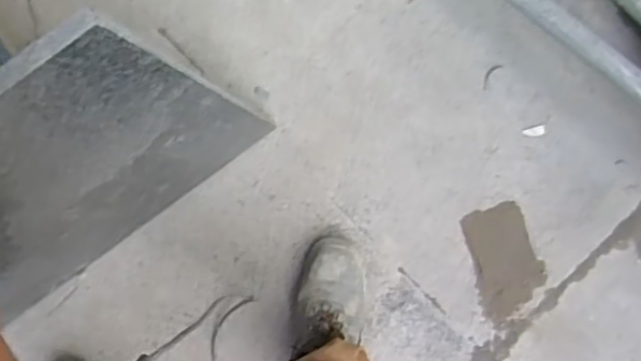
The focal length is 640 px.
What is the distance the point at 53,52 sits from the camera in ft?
1.737

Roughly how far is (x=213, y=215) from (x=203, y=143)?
0.225 m

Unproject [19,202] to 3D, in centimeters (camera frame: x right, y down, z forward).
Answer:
(-32.5, 2.4, 74.5)

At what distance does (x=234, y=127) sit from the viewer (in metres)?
0.956

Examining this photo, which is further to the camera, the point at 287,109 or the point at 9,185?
the point at 287,109

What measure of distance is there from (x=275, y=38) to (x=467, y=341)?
625 millimetres

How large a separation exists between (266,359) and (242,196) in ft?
0.937

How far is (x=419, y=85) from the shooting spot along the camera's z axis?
1086 millimetres

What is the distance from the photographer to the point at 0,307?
1043 millimetres

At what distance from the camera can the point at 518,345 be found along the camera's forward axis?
3.643ft

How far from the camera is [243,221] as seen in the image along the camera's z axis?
1135 mm

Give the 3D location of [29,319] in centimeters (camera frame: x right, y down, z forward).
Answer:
(-49.1, 23.7, 116.0)

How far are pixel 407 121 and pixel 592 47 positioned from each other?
0.329 m

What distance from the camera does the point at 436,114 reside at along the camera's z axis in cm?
109.0

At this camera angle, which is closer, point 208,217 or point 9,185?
point 9,185

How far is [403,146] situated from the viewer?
1103 mm

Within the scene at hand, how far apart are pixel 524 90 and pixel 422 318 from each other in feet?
1.441

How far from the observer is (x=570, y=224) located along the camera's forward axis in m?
1.095

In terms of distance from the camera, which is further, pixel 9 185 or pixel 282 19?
pixel 282 19

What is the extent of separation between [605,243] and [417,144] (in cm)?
38.2

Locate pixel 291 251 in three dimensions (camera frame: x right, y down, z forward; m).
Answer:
(-0.048, 0.124, 1.123)
